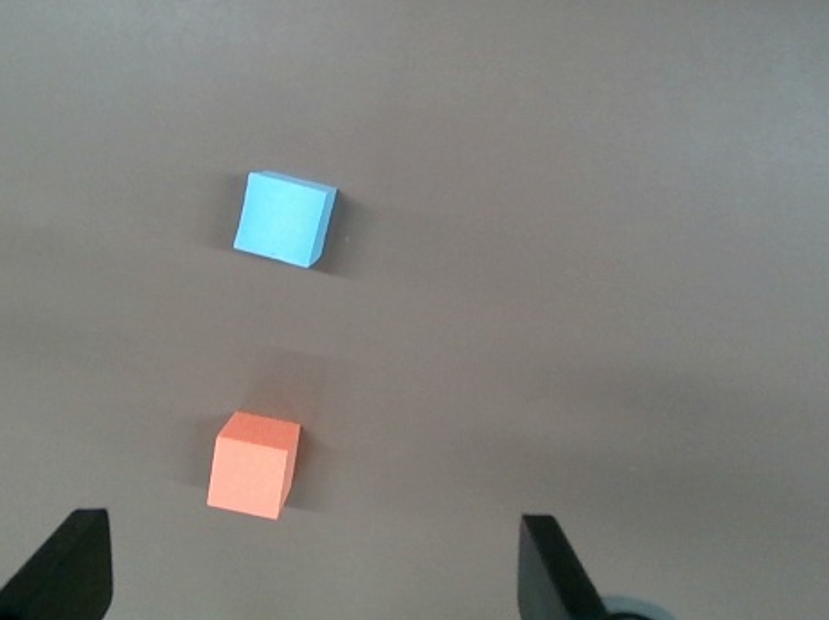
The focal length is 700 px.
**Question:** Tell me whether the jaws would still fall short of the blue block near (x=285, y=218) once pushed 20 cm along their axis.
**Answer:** Yes.

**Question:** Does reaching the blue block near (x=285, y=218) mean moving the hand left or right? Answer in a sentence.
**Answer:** Compared with the jaws, the blue block near (x=285, y=218) is off to the left.

